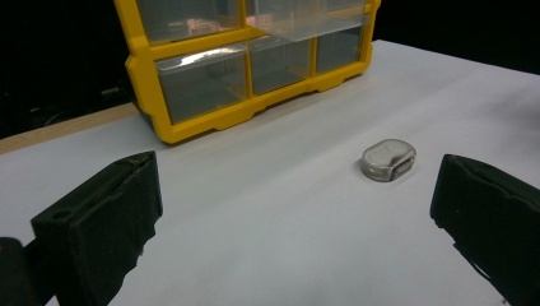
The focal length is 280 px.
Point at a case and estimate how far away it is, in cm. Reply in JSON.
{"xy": [387, 158], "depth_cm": 29.1}
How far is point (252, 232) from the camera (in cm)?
24.1
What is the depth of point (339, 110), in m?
0.415
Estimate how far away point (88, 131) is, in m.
0.385
